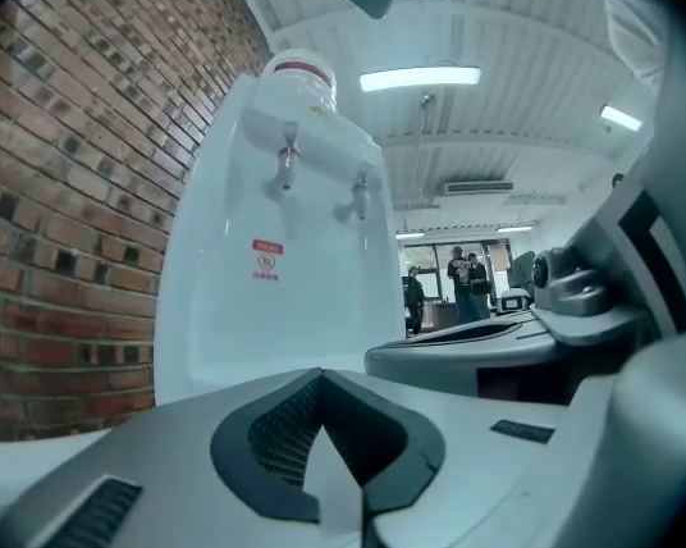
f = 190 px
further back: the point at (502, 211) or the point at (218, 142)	point at (502, 211)
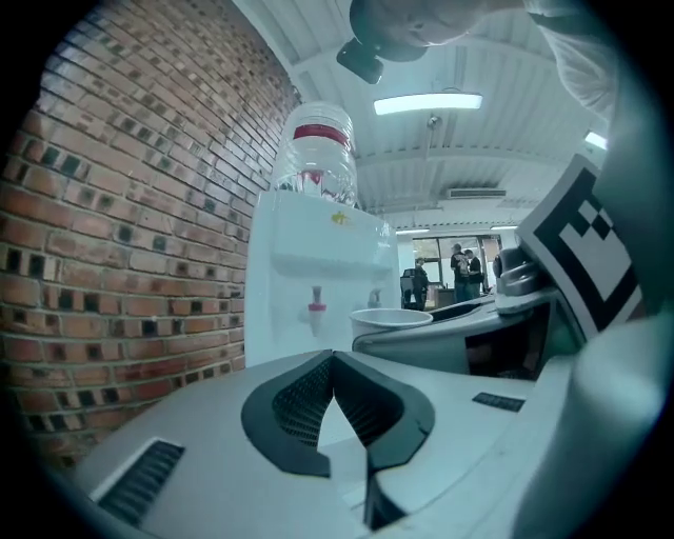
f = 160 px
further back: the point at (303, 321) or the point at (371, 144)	point at (371, 144)
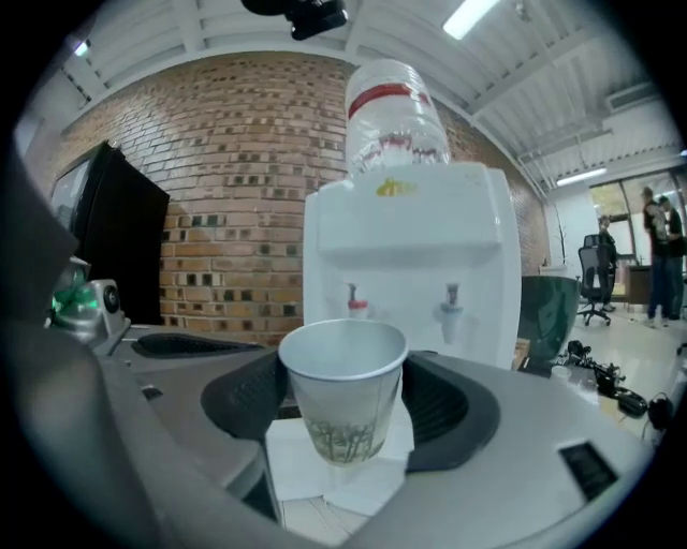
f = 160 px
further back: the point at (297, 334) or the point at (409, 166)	point at (409, 166)
